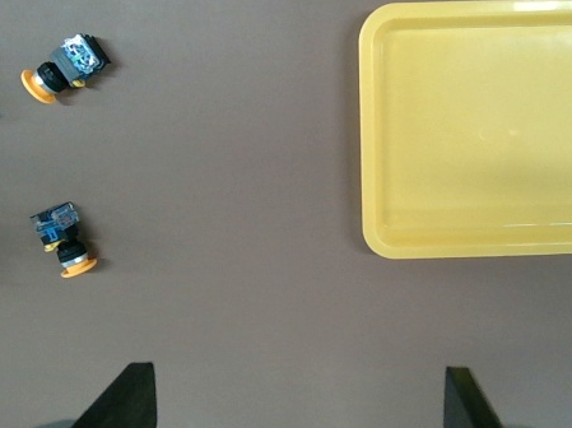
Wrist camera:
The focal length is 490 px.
Q: What's the straight distance from the spot at column 378, row 94 over to the spot at column 454, row 189?
a. 28.5 cm b. 128.7 cm c. 60.6 cm d. 13.4 cm
A: d. 13.4 cm
Q: What's the straight distance from the yellow tray near column 525, row 241 over to the spot at column 375, row 406?
a. 28.4 cm b. 13.2 cm
A: a. 28.4 cm
Q: What's the straight distance from the spot at column 326, row 52 over to the spot at column 134, row 289?
a. 35.6 cm b. 54.2 cm
A: a. 35.6 cm
Q: What's the straight distance from the spot at column 166, row 373 over to the spot at column 23, row 249?
a. 22.7 cm b. 4.7 cm c. 13.4 cm d. 8.0 cm
A: a. 22.7 cm
Q: Estimate the camera's range to the yellow tray near column 525, row 241.
a. 109.2 cm b. 51.8 cm c. 24.5 cm
A: b. 51.8 cm
Q: What's the z-distance of the spot at column 23, row 249 from the camera?
a. 106.3 cm b. 322.9 cm c. 185.3 cm d. 61.0 cm
A: d. 61.0 cm
Q: between the spot at column 166, row 373 and the spot at column 326, row 52 which is further from camera
a. the spot at column 326, row 52 b. the spot at column 166, row 373
A: b. the spot at column 166, row 373
